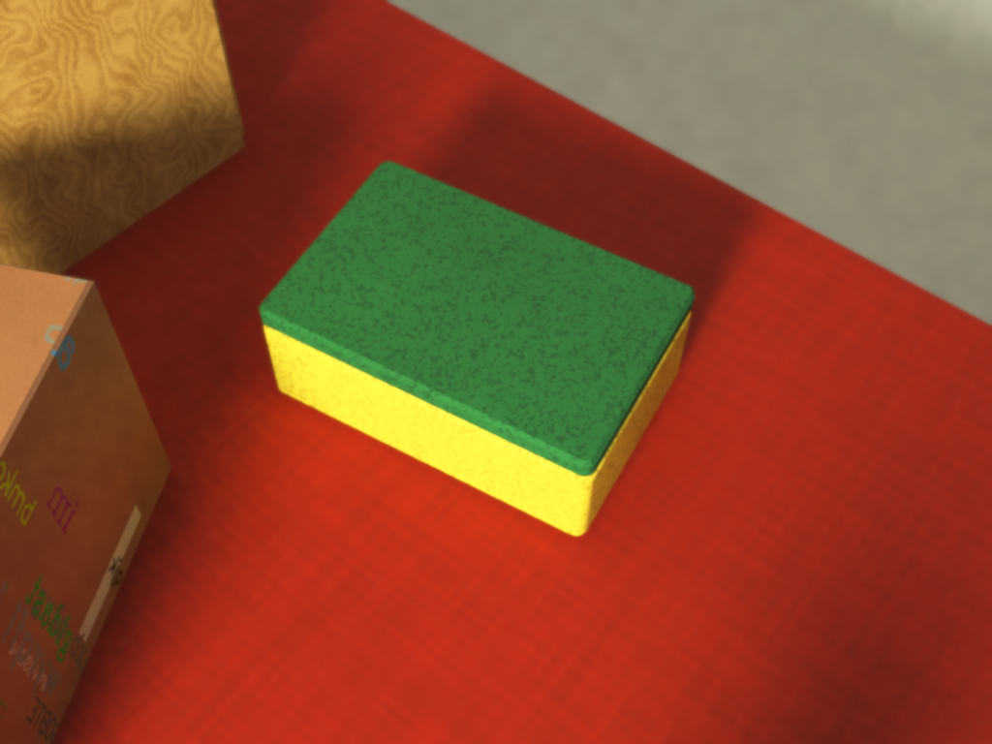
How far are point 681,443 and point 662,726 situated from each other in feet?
0.236

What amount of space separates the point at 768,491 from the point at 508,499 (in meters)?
0.064

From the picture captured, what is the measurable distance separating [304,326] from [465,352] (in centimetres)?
3.8

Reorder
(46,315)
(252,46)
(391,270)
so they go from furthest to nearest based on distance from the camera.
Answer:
(252,46) → (391,270) → (46,315)

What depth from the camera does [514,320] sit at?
281 mm

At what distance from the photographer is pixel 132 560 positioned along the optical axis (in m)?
0.284

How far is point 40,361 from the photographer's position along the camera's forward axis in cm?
22.6

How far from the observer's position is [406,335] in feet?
0.913

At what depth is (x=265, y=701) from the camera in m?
0.264

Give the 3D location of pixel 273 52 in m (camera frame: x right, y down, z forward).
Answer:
(-0.070, -0.101, 0.385)

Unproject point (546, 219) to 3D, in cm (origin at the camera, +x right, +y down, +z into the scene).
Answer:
(1.4, -4.3, 34.5)

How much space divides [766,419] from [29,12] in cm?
20.0

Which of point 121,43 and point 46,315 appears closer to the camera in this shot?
point 46,315

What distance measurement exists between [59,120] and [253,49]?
0.320 ft

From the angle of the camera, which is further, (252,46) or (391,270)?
(252,46)

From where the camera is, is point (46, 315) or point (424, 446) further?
point (424, 446)

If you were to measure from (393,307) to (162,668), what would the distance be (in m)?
0.096

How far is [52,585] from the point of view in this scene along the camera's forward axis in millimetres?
245

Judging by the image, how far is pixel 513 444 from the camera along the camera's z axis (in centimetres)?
26.8

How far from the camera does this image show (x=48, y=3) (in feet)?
0.919

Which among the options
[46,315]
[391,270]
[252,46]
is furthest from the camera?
[252,46]

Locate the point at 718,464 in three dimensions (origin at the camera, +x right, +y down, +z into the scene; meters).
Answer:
(0.055, 0.023, 0.299)

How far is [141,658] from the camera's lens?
0.885ft
